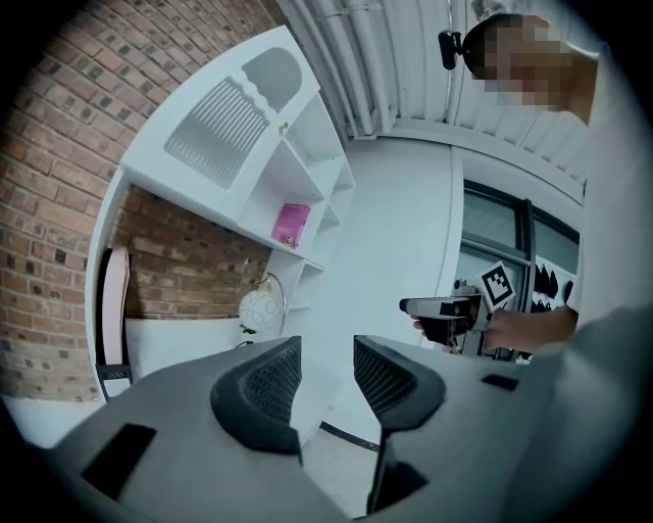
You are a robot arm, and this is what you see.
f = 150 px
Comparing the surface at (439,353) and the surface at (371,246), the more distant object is the surface at (371,246).
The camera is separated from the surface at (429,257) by 97 cm.
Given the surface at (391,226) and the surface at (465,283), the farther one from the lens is the surface at (391,226).
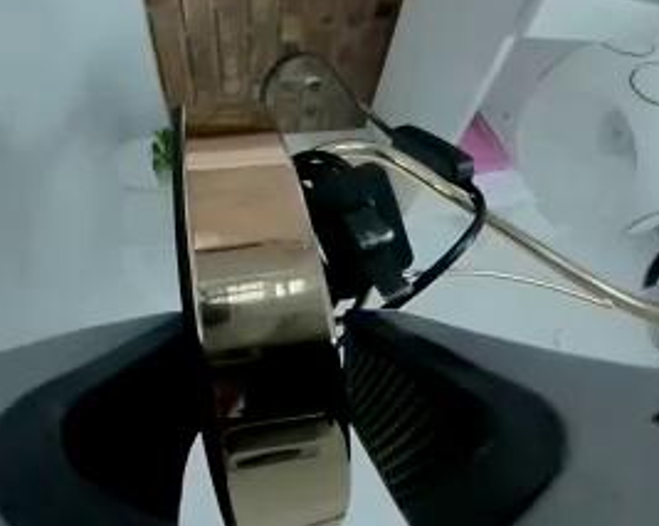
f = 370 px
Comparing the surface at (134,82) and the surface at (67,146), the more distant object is the surface at (134,82).
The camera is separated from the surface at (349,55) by 68 cm.
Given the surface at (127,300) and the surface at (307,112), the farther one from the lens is the surface at (307,112).
